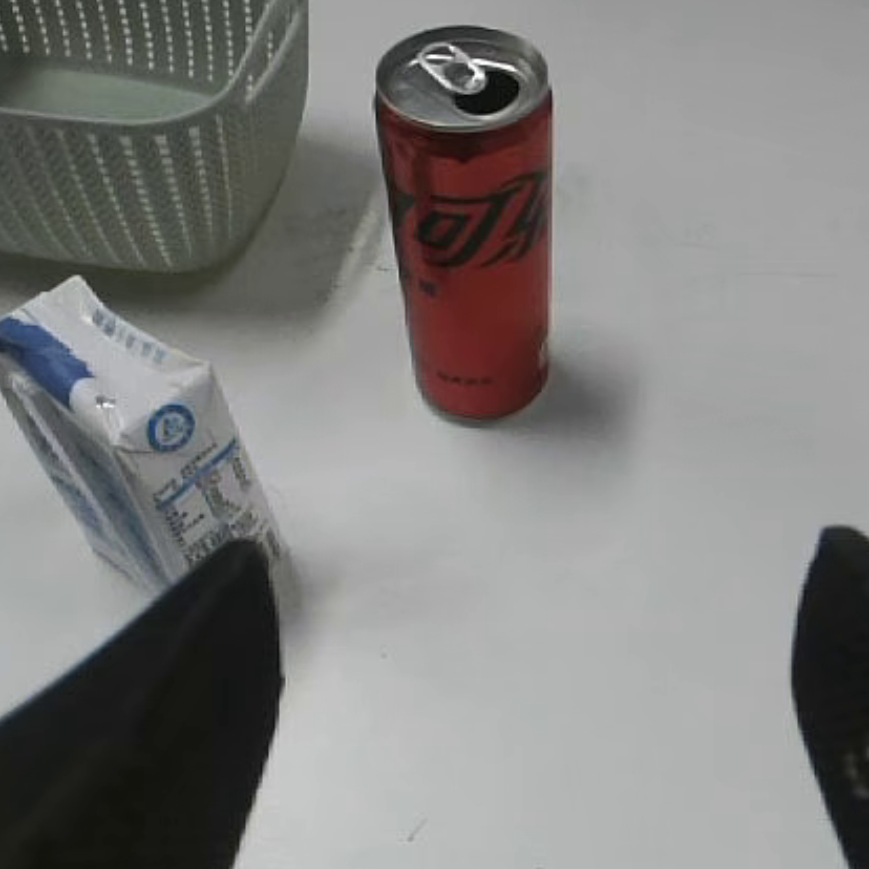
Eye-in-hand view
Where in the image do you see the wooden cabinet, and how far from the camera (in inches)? No wooden cabinet in view.
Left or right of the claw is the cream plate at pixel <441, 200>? Not in view.
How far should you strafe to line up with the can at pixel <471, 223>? 0.7 inches left.
